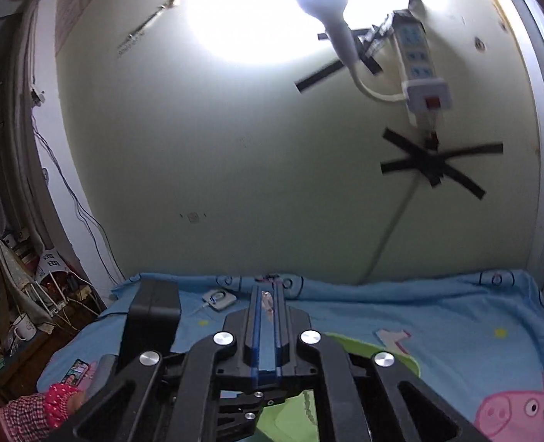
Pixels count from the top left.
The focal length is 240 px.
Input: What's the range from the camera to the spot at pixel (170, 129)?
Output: 0.461 m
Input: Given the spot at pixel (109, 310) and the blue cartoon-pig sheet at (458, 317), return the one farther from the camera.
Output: The spot at pixel (109, 310)
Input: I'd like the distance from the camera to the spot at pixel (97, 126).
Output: 0.550 m
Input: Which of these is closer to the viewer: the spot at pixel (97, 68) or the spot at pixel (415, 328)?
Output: The spot at pixel (415, 328)
